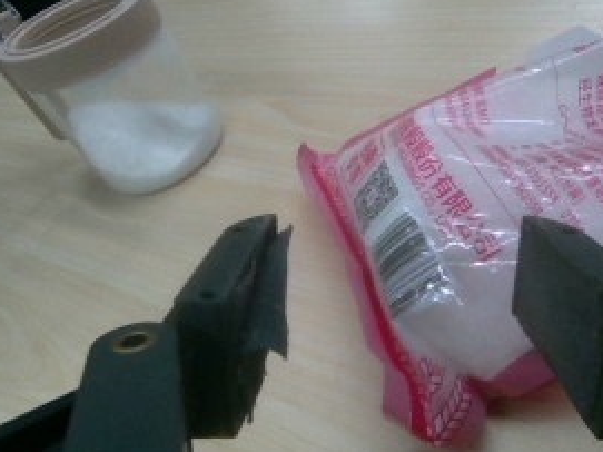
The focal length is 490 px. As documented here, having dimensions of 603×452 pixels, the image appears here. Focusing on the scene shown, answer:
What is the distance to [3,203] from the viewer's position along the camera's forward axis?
346 mm

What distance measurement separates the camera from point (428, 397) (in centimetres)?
13.7

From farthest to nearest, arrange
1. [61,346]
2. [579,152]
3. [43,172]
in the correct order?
[43,172]
[61,346]
[579,152]

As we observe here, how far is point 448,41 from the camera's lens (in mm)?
301

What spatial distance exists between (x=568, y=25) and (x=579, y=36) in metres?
0.118

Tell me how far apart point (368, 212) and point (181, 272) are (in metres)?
0.112

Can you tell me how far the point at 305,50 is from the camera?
355 millimetres

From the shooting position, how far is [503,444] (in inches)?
5.54

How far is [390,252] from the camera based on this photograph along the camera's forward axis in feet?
0.491

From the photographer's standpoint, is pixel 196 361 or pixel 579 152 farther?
pixel 579 152

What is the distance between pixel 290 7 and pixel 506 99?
305 mm

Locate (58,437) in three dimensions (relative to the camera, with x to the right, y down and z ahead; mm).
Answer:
(-32, 28, 68)

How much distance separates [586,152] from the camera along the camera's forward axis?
138mm

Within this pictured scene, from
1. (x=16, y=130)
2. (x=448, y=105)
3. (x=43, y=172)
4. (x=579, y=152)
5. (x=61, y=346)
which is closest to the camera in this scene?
(x=579, y=152)

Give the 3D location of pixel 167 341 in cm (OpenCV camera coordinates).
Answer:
(-1.8, 1.6, 6.8)

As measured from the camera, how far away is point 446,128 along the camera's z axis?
0.539 feet

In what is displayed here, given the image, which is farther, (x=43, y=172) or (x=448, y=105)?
(x=43, y=172)

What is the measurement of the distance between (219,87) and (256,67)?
0.104 ft

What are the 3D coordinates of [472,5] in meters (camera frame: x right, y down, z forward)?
(0.119, -0.153, 0.320)

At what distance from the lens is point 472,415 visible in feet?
0.461

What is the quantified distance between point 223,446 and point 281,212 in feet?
0.362

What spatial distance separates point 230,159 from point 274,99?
0.058 m

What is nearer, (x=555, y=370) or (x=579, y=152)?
(x=555, y=370)
